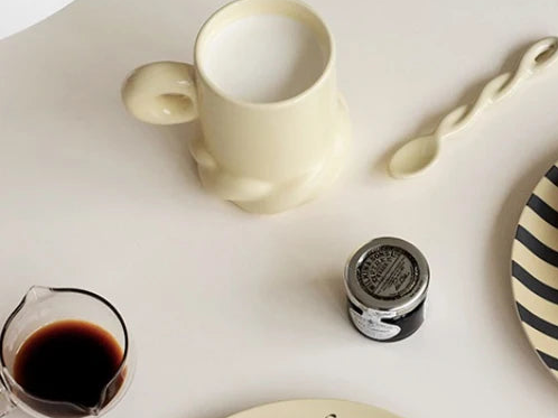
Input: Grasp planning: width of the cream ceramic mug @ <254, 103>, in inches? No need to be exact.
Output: about 4 inches
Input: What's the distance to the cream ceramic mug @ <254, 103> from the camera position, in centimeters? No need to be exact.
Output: about 91 centimeters
